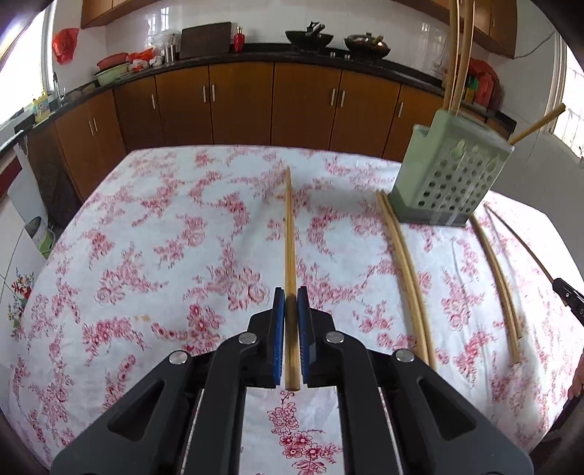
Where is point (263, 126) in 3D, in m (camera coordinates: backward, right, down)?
(-1.260, -0.171, -0.681)

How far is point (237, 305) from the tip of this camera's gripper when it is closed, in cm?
5.6

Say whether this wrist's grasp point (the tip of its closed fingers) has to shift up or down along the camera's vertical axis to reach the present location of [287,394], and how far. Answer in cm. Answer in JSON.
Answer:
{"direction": "down", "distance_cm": 6.8}

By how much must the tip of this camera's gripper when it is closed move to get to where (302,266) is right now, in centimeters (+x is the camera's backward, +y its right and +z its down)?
(-6.3, 0.9, -1.0)

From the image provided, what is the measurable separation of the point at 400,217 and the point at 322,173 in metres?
0.120

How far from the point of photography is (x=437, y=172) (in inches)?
7.71

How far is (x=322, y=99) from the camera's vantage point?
3.690 feet

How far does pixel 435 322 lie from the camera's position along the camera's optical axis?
6.34 inches

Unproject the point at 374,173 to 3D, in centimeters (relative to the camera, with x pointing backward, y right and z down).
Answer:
(-31.4, 12.5, -9.7)

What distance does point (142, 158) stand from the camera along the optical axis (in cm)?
31.3

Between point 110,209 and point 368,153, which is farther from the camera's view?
point 368,153

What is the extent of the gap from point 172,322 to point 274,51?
173.6 centimetres

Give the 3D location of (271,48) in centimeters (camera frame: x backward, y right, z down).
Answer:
(-124.0, -15.1, -141.4)

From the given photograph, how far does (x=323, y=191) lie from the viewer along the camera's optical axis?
27.1 centimetres

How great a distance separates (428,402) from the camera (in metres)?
0.047

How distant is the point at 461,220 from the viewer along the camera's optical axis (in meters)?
0.249

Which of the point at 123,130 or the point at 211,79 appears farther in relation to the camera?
the point at 123,130

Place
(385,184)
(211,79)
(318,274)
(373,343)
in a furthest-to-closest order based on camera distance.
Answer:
(211,79) → (385,184) → (318,274) → (373,343)

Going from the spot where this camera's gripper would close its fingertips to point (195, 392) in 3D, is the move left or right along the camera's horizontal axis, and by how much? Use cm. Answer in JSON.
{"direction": "left", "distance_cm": 3.3}

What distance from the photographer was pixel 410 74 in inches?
51.73

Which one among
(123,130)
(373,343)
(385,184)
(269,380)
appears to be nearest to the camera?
(269,380)

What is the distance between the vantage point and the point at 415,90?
1003mm

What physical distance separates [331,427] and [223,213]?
21.8 centimetres

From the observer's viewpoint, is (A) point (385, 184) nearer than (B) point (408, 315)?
No

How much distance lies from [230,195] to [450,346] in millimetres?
277

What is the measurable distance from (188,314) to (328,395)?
11.7 centimetres
